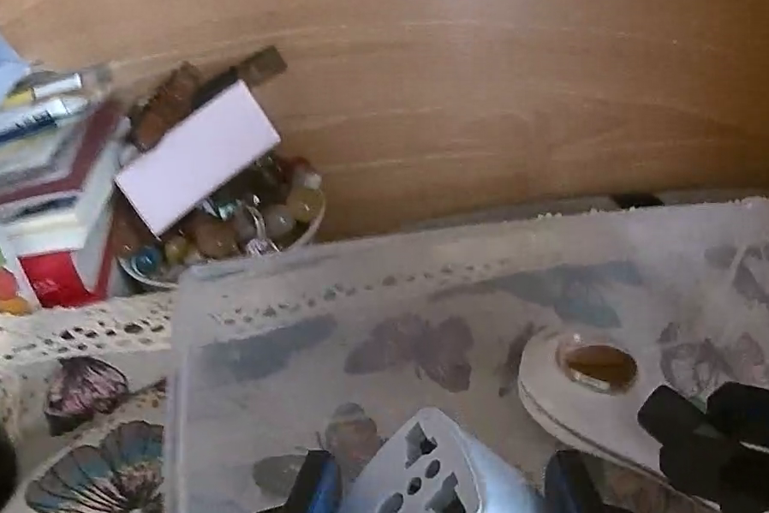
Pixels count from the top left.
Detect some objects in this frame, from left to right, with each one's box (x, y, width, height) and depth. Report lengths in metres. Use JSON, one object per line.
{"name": "white card", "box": [116, 81, 164, 155], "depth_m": 0.197}
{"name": "bowl of beads", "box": [118, 153, 207, 137], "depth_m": 0.233}
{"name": "white rounded plastic object", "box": [518, 331, 146, 148], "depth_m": 0.172}

